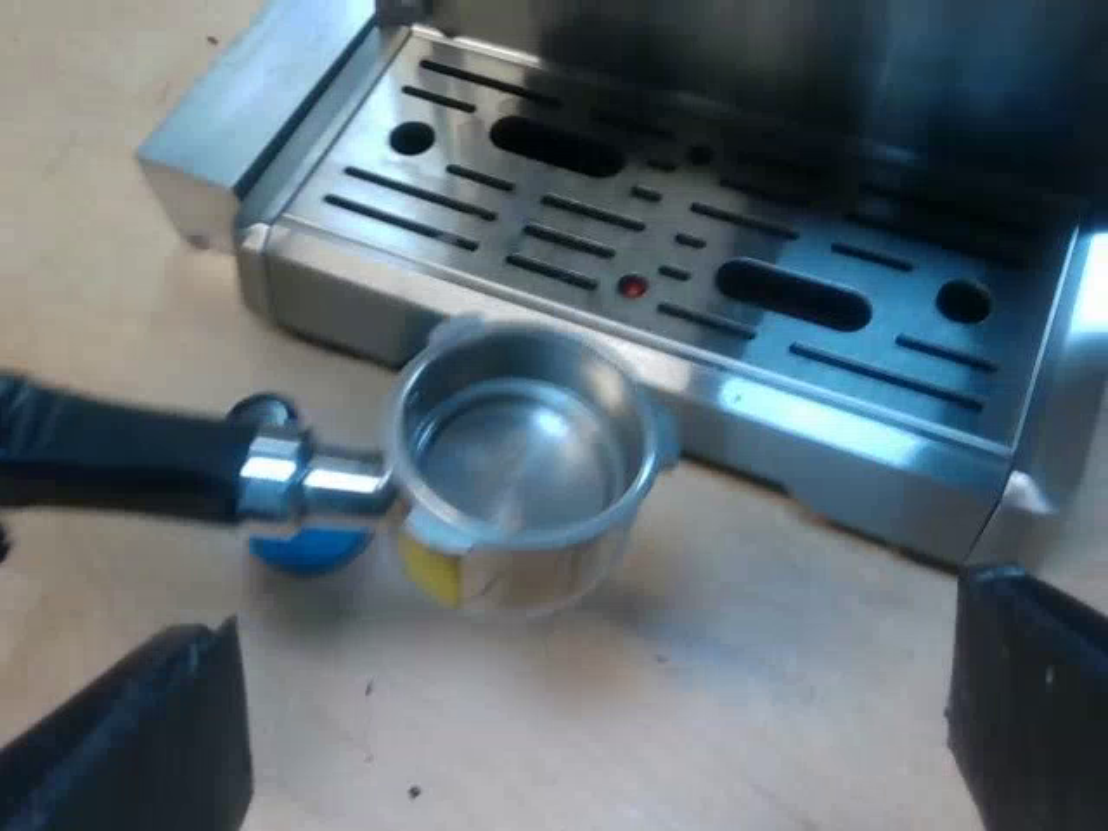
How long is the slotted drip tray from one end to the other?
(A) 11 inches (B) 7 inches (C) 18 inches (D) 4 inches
(A) 11 inches
